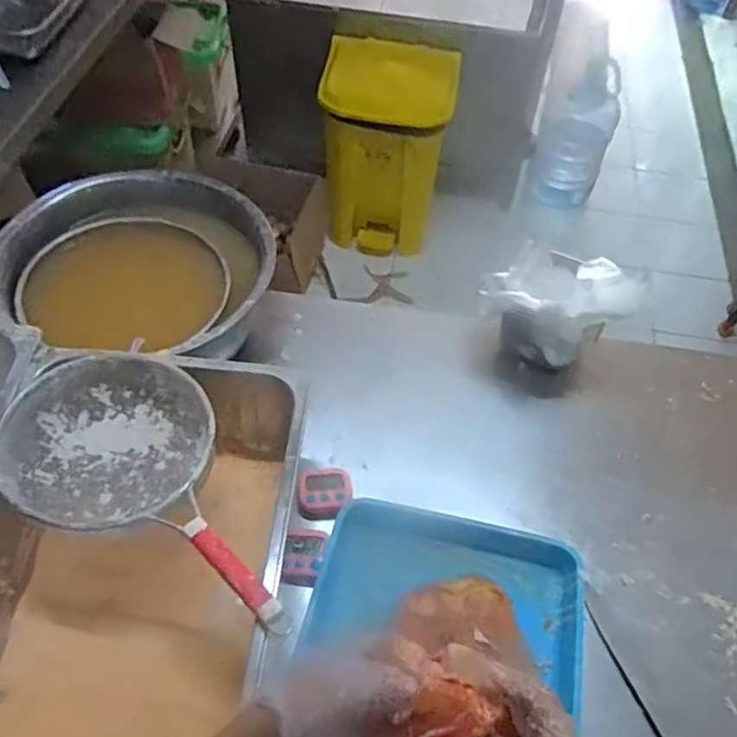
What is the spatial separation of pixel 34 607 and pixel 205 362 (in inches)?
13.26

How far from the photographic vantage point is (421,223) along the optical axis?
2.44 meters

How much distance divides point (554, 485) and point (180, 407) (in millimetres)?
501

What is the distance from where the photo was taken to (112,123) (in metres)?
1.93

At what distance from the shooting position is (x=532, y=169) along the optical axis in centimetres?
247.3

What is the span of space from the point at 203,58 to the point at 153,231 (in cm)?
158.1

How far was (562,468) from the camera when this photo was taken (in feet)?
2.93

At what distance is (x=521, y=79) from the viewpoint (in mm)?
2358

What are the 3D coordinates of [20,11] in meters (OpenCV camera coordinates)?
(-0.778, -0.786, 1.616)

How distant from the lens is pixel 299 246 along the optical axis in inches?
88.27

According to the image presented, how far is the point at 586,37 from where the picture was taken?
2.20m

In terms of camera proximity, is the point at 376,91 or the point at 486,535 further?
the point at 376,91

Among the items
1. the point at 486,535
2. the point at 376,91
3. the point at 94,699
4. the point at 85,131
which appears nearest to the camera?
the point at 94,699

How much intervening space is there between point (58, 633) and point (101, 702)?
3.65 inches

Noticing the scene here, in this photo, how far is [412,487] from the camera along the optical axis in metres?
0.87

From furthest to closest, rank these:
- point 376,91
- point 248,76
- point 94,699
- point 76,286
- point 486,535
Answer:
point 248,76, point 376,91, point 76,286, point 486,535, point 94,699

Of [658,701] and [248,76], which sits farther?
[248,76]

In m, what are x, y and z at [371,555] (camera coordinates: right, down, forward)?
(0.005, 0.233, 0.787)

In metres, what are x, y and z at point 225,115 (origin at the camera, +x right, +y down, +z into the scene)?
(-0.520, -0.905, 2.563)

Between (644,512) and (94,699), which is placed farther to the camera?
(644,512)

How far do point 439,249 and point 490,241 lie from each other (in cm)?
19.4

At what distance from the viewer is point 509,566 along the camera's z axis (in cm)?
78.7

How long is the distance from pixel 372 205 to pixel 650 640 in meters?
1.80
